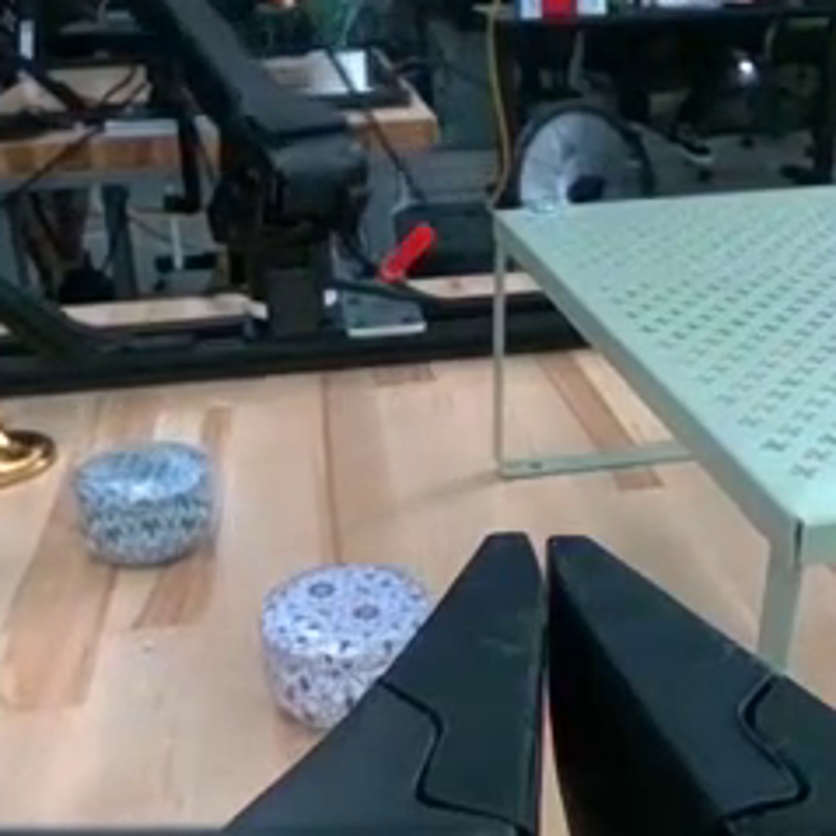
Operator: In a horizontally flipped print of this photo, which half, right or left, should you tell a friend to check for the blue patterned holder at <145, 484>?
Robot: right
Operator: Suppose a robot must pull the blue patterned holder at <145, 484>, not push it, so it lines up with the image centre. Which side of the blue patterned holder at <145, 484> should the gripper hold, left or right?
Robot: right
